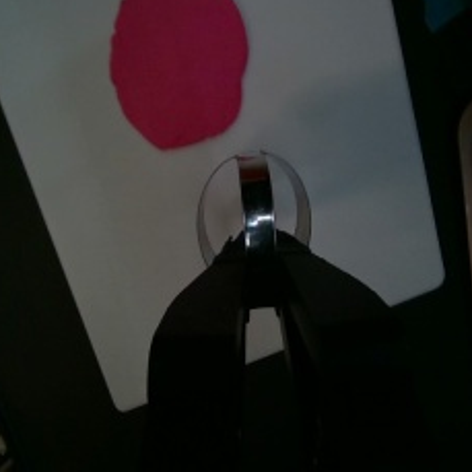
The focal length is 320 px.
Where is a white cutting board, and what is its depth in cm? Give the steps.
Pixel: (326, 87)
Opposite edges: (34, 184), (399, 49)
Apparent size = √((399 - 34)² + (184 - 49)²) = 389 px
Actual size ≈ 24.3 cm
Depth = focal length · actual size / apparent size = 320 · 24.3 / 389 = 20.0 cm
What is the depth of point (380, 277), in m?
0.22
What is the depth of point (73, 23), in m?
0.20
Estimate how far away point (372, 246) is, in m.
0.21
